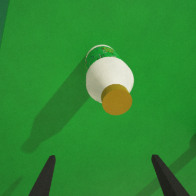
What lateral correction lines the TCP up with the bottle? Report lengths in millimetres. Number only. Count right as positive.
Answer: 10
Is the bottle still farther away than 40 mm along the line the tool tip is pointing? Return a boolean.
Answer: True
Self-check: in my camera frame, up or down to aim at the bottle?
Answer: up
